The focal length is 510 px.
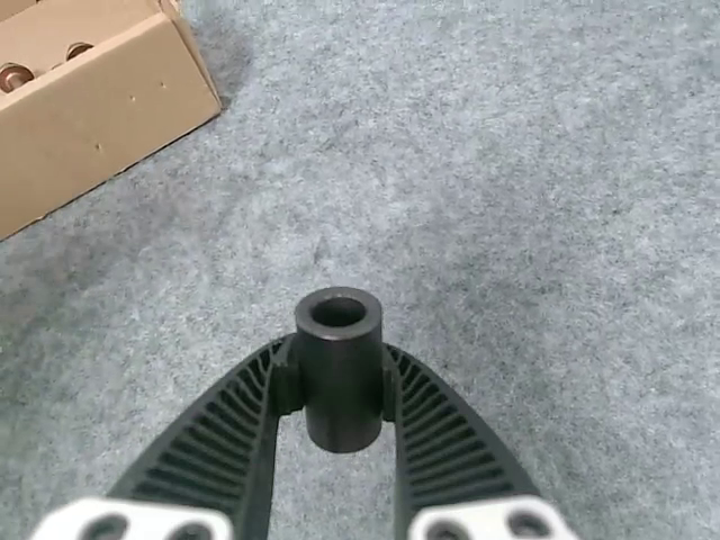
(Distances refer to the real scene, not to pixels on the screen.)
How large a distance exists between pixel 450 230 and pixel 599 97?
11.4 cm

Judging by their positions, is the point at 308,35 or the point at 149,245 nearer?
the point at 149,245

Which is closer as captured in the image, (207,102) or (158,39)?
(158,39)

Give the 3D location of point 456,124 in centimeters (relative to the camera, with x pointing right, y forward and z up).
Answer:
(4.7, 27.9, 8.0)

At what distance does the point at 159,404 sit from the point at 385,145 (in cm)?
17.3

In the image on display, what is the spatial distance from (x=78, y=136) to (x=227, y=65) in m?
0.103

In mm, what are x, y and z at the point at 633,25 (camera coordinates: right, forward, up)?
(152, 294, 142)

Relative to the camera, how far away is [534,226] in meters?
0.249

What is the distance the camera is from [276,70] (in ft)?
1.022

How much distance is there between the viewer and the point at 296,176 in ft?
0.911

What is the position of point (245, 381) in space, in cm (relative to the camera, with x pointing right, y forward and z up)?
(-2.8, 11.4, -2.5)

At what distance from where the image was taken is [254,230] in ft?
0.873

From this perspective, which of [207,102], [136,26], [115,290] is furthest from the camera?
[207,102]

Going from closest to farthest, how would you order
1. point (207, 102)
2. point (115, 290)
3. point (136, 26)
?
point (136, 26)
point (115, 290)
point (207, 102)

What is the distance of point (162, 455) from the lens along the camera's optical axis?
0.287ft

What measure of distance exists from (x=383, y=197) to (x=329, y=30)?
5.05 inches

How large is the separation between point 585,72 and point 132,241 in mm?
265

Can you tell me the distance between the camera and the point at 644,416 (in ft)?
0.685

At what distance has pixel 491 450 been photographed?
9.2 centimetres

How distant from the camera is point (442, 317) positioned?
0.236 m

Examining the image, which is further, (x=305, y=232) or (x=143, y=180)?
(x=143, y=180)

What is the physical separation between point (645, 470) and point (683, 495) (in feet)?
0.051

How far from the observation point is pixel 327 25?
1.053 ft
